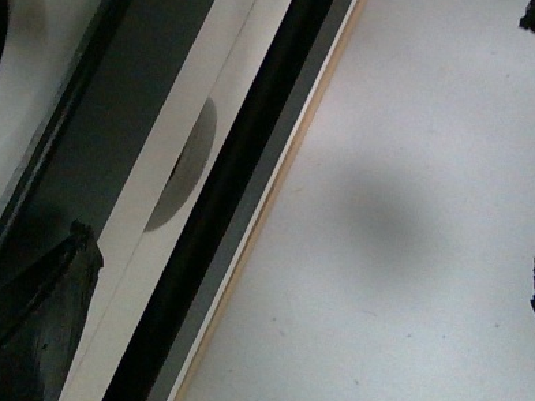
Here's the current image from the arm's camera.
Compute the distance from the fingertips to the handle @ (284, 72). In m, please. 0.031 metres
